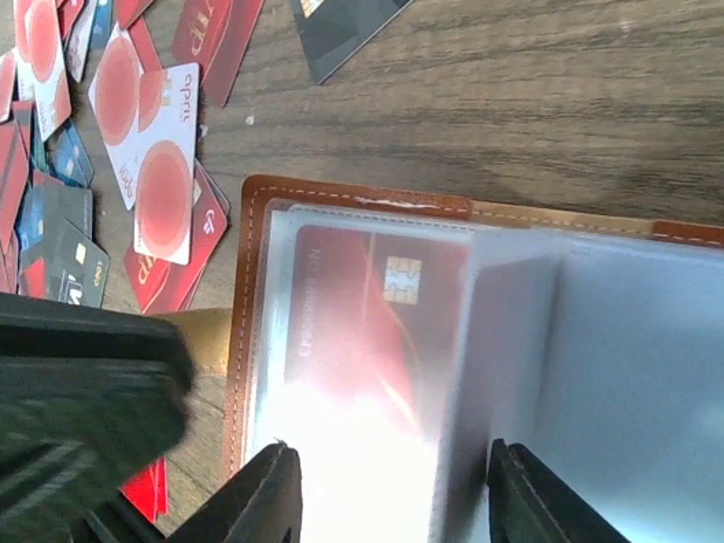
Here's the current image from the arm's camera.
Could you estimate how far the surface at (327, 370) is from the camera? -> 13.5 cm.
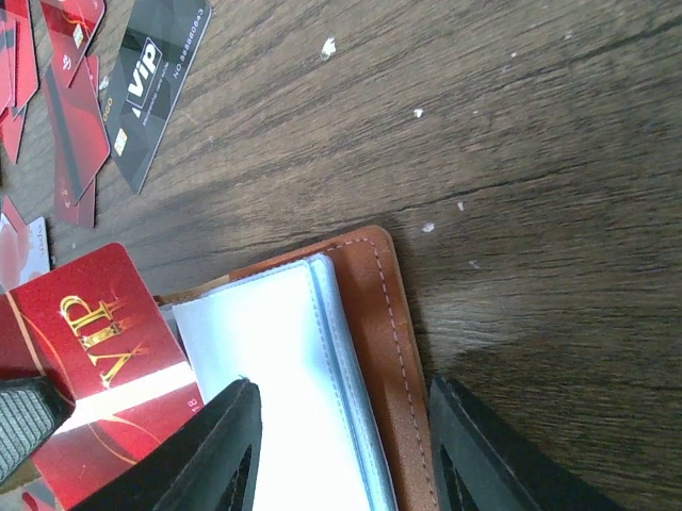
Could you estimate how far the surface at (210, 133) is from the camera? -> 14.9 cm.
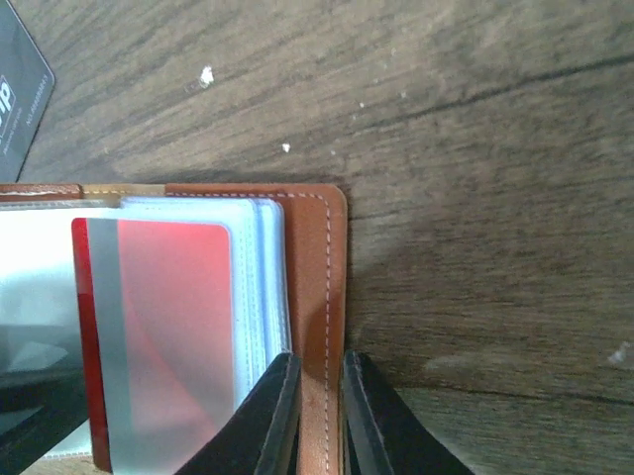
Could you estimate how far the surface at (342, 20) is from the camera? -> 8.8 cm.
